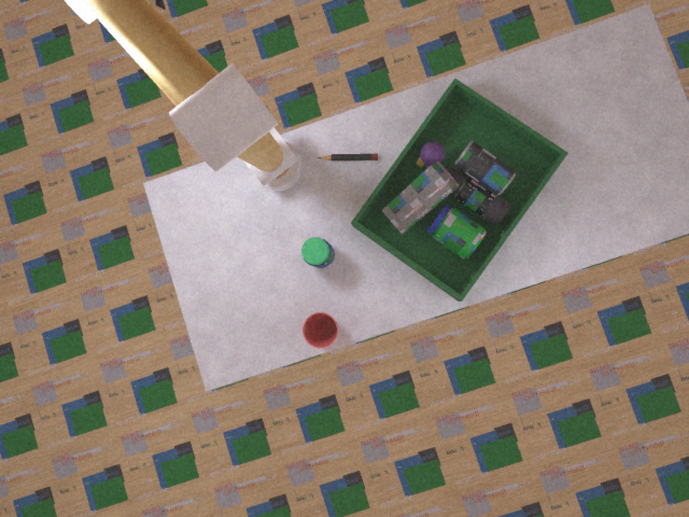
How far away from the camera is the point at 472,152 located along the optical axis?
1259 millimetres

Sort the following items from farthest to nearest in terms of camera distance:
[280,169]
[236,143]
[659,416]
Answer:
[659,416] > [280,169] > [236,143]

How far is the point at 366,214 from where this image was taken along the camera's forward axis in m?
1.364

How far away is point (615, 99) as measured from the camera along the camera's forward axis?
1340 mm

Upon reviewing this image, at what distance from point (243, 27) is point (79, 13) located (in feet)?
5.284

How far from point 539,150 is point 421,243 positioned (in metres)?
0.344

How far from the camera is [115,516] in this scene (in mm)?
2271

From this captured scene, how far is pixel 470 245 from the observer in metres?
1.265

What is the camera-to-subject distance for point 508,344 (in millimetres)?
2185

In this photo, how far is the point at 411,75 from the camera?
2287 mm

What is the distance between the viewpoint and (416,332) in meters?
2.218

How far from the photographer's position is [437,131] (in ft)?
4.489

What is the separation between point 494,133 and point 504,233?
0.817ft

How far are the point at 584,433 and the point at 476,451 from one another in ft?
1.309

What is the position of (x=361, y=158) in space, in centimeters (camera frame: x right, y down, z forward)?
(3.9, -23.5, 136.8)

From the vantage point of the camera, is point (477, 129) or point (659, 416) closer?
point (477, 129)

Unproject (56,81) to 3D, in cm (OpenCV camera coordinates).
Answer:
(-120.0, -73.8, 241.7)

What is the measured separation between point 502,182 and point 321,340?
0.531m

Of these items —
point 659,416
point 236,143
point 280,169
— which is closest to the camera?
point 236,143

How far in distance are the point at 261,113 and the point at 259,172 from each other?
0.583 metres

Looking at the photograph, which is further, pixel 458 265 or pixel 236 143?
pixel 458 265

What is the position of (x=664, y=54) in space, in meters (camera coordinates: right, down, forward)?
(0.738, -0.470, 1.337)
